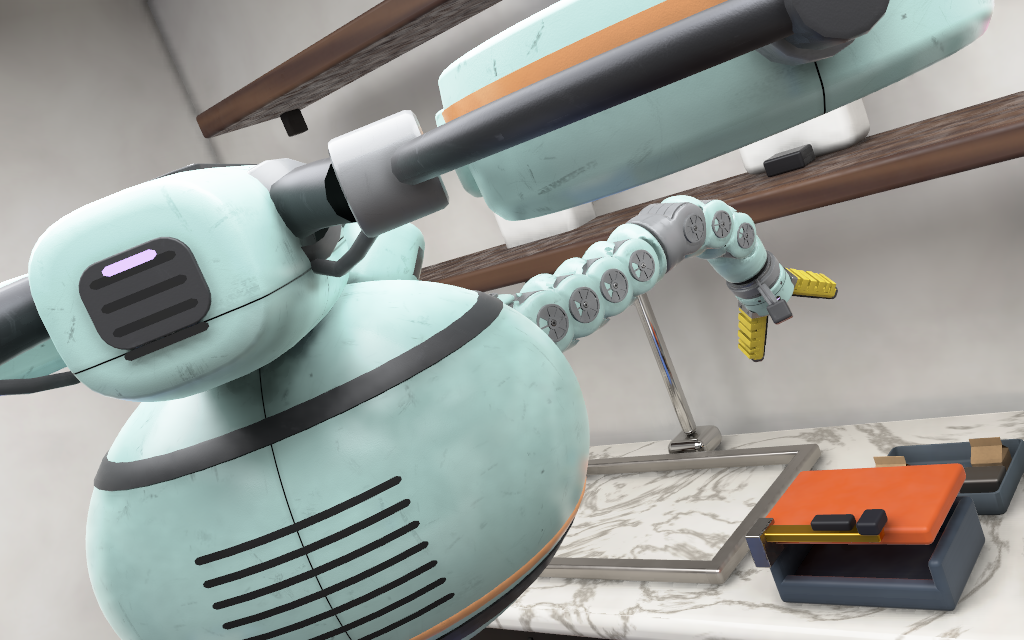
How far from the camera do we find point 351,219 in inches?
17.89

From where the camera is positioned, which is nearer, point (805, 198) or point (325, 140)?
point (805, 198)

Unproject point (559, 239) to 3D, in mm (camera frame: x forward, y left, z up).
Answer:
(1923, -96, 162)

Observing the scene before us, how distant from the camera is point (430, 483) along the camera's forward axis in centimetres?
49.8

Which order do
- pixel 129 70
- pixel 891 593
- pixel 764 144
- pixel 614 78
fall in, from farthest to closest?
pixel 129 70 → pixel 764 144 → pixel 891 593 → pixel 614 78

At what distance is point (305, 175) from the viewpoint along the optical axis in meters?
0.441

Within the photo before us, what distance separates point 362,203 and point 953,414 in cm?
178.5

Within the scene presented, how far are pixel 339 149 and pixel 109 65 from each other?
109.17 inches

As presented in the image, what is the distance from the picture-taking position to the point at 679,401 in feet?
6.904

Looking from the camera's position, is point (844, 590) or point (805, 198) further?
point (805, 198)

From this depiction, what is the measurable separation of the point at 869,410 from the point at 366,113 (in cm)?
148.4

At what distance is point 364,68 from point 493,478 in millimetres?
1816

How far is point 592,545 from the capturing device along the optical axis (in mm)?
1905

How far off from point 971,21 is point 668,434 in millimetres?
2072

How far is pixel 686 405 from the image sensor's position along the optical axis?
2.113 meters

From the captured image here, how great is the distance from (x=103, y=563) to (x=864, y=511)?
106.8cm

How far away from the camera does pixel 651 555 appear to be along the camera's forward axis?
177.0 cm

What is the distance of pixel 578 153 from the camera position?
0.356 m

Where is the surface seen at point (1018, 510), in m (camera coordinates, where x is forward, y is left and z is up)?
(1.456, -0.774, -0.291)

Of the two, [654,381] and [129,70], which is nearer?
[654,381]

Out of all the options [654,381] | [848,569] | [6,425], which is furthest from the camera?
[6,425]

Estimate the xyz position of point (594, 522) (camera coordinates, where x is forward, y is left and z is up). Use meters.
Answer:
(2.005, -0.174, -0.426)

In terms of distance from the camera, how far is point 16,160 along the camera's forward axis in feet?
8.586
